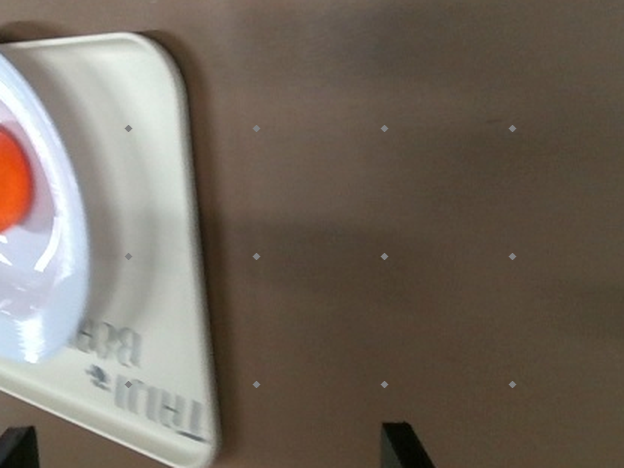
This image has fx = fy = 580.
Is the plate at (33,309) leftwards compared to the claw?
Yes
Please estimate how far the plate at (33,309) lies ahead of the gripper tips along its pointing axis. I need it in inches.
9.2 inches
